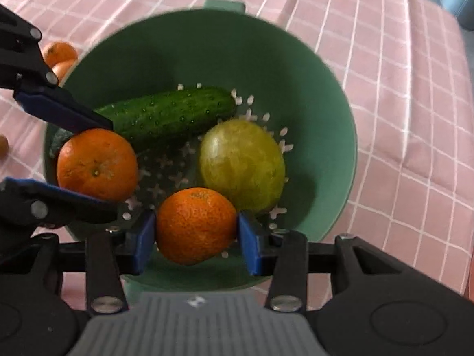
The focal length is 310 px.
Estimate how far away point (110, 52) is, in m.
0.22
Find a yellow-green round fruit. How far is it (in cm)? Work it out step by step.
Pixel: (241, 164)
Edges: (204, 137), (282, 191)
Size in pixels = sqrt((282 - 204)^2 + (191 - 137)^2) = 95 px
Actual size ≈ 6.2 cm
Depth = focal length * actual size / size in pixels = 310 * 6.2 / 95 = 20.2 cm
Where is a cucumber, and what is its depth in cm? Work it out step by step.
Pixel: (176, 115)
Edges: (161, 93), (174, 140)
Size in pixels = sqrt((174 - 161)^2 + (140 - 93)^2) = 49 px
Actual size ≈ 3.4 cm
Depth = focal length * actual size / size in pixels = 310 * 3.4 / 49 = 21.5 cm
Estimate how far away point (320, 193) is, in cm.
18.6
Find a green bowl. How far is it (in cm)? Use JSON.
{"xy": [289, 91], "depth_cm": 22.9}
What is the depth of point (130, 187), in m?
0.14
